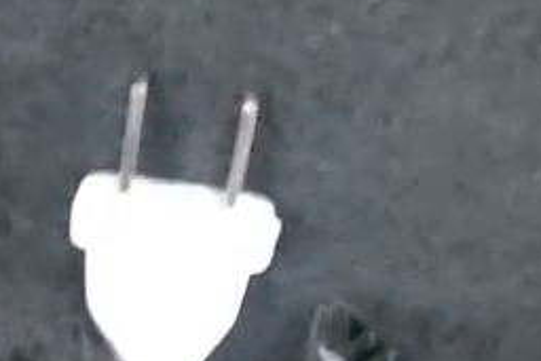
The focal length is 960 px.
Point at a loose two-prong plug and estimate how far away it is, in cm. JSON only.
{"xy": [168, 264], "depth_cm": 11.4}
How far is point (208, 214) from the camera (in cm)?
11.5
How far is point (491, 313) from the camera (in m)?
0.125
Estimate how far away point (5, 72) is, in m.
0.115
